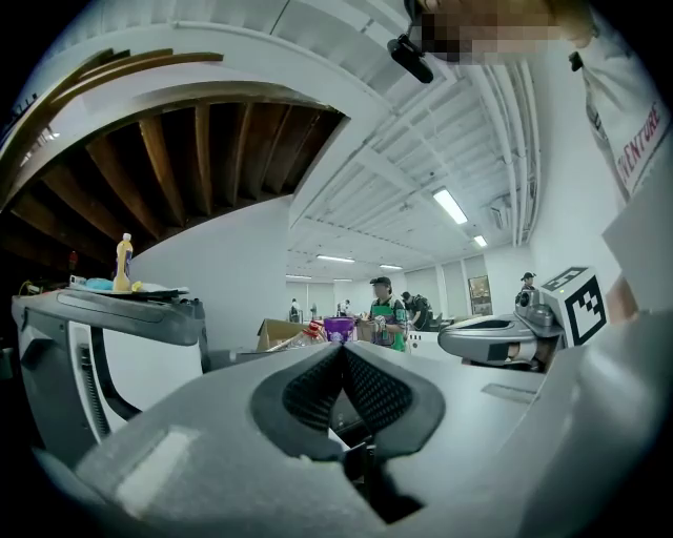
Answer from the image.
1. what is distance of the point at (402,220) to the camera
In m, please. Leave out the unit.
2.78
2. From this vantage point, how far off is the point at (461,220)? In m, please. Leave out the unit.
2.06
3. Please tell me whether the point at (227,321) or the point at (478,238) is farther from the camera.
point at (478,238)
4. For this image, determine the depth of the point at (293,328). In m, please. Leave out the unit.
1.29
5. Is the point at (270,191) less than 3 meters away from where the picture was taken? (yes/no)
Yes.
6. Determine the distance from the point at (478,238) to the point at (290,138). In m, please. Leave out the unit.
4.04
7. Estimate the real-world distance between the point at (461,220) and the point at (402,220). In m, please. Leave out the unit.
1.02
